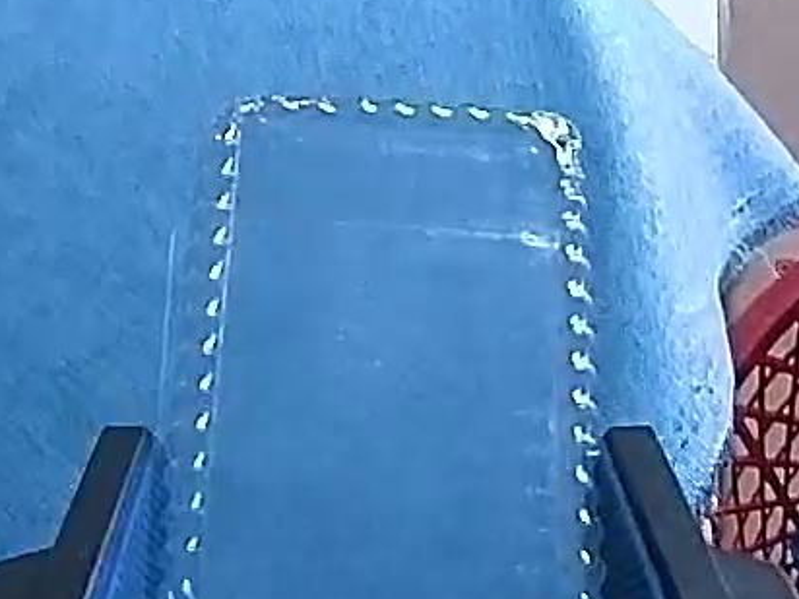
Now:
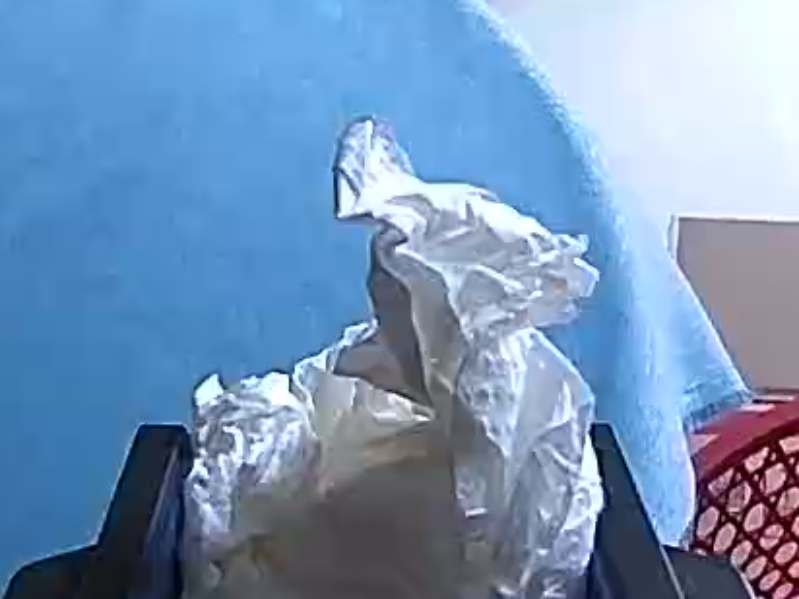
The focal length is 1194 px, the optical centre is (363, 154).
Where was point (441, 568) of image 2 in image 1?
moved
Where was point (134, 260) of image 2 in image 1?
[45, 194]
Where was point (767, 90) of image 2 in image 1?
out of view
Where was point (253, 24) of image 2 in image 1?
out of view
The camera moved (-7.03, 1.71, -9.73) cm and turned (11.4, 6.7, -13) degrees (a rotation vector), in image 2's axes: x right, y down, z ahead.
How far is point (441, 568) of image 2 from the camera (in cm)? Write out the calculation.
Match in image 1: it moved, so can't triangulate
Depth by eye ≈ 8.8 cm
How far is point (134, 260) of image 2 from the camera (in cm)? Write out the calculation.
Match in image 1: (45, 194)
Lens distortion: small
Corrected for the turn = (45, 194) rotated by (-11.4, -6.7, 13) degrees = (-147, 347)
Shift in x = -147 - 134 = -281 px
Pixels from centre = -147 - 363 = -510 px
Depth = (focal length × move right - pixels from centre × move ahead) / shift = (1194 × (-7.03) - (-510) × (-9.73)) / (-281) = (-8393.82 - 4962.3) / (-281) = -13356.12 / (-281) = 47.5 cm
